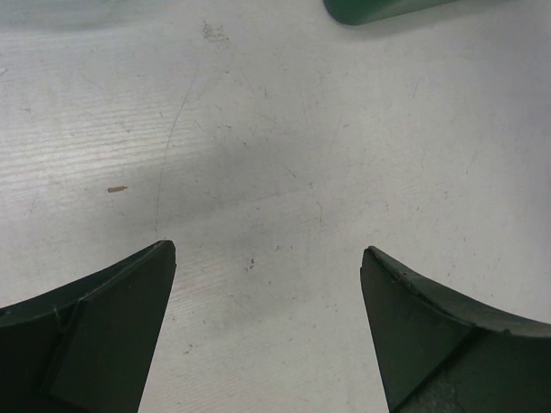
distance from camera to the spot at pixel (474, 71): 35 centimeters
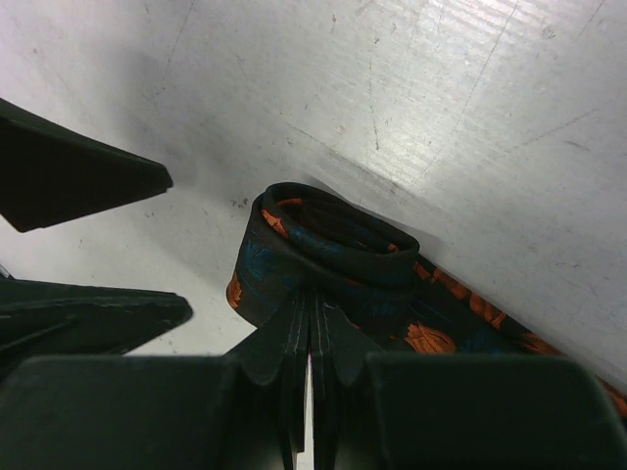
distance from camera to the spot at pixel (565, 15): 11 centimeters
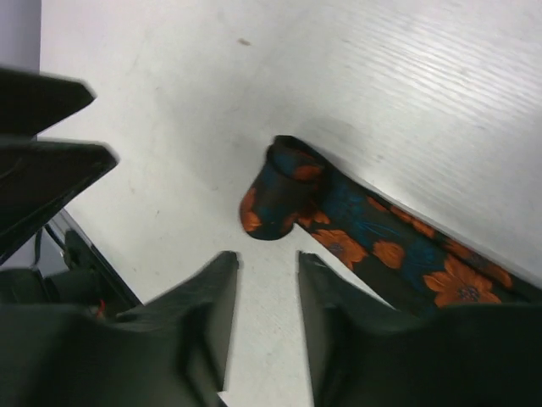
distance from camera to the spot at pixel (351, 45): 22 centimeters
